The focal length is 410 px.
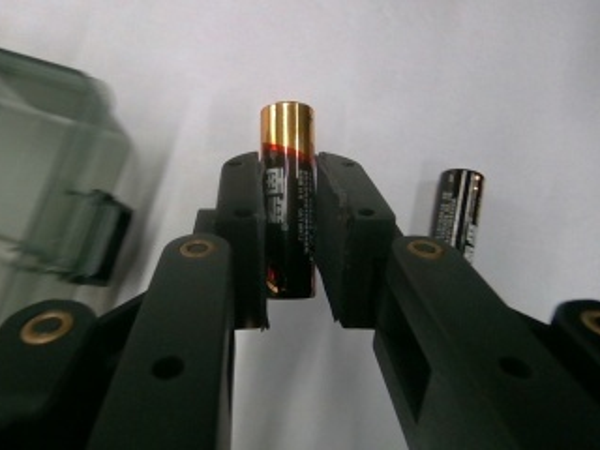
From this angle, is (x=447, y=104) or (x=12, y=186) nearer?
(x=12, y=186)

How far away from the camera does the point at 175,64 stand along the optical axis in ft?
0.49

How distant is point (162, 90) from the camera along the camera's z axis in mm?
146

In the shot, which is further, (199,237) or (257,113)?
(257,113)

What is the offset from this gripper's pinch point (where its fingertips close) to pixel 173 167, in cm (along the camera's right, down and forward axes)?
(-4.0, -1.6, 3.4)

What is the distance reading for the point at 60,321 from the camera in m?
0.06

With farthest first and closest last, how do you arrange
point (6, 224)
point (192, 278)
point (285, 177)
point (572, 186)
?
point (572, 186) → point (6, 224) → point (285, 177) → point (192, 278)

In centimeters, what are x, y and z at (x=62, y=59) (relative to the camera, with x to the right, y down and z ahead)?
(-8.9, -6.2, 14.4)

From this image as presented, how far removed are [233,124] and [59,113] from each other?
0.197 feet

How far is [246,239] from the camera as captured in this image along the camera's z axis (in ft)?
0.27

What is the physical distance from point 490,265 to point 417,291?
0.09 metres

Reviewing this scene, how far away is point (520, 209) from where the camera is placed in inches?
6.02

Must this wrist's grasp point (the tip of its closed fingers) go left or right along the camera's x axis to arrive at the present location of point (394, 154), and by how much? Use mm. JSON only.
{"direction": "right", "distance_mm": 39}

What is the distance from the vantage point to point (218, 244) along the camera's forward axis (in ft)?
0.26

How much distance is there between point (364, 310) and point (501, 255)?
0.271ft

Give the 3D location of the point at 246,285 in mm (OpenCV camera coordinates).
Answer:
(-11, 13, 85)

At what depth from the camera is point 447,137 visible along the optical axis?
0.15 metres

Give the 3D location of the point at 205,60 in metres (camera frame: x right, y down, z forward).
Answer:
(-0.036, -0.062, 0.150)

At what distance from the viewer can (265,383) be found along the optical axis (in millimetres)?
132

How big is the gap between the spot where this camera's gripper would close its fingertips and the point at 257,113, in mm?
56

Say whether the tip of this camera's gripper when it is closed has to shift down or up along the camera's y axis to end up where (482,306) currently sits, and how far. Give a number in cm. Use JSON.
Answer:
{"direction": "down", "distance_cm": 1.8}

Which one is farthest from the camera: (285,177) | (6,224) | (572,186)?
(572,186)

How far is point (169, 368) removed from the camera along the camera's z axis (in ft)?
0.18

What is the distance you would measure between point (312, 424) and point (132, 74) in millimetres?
138

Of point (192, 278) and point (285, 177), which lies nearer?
point (192, 278)
